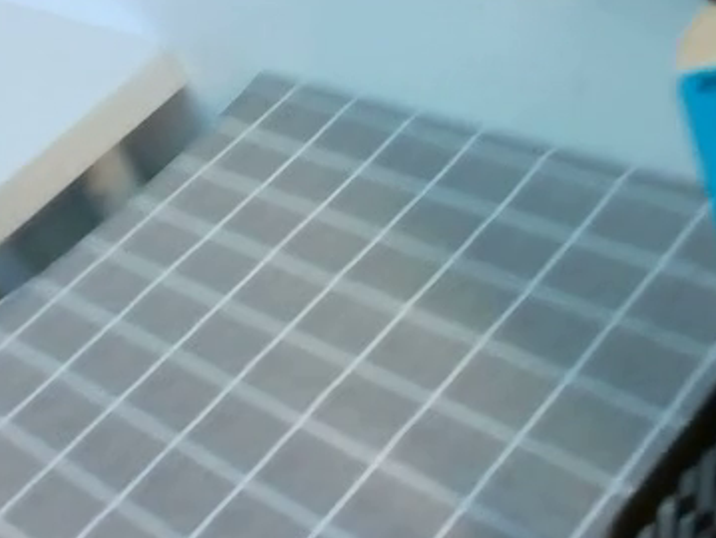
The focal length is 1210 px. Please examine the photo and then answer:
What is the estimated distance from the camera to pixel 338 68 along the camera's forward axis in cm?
74.3

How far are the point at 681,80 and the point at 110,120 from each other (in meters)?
0.600

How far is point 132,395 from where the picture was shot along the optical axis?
60.3cm

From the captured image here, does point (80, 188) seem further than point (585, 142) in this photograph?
Yes

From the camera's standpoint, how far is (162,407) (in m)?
0.590

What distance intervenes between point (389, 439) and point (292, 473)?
46 millimetres

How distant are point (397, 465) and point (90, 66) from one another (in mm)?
455

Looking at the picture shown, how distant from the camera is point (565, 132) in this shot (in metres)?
0.649

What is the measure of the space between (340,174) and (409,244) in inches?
3.16

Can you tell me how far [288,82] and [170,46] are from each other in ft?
0.408

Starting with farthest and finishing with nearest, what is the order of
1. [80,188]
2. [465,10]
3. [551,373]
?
[80,188]
[465,10]
[551,373]

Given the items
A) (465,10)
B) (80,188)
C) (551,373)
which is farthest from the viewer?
(80,188)

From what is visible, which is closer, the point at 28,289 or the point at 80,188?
the point at 28,289

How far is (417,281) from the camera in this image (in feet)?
1.984

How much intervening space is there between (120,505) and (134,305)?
0.132m

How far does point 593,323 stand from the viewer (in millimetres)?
553

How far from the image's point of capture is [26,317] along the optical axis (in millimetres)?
669

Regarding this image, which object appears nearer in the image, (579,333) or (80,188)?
(579,333)

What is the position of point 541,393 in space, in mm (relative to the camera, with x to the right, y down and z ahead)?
(81, 55, 531)

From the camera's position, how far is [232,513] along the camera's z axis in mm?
532

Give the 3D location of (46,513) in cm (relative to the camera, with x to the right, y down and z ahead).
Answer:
(-14.3, 11.3, 56.2)

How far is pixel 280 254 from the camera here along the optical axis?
0.649 m

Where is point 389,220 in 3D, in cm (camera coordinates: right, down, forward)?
(1.7, -2.6, 64.4)
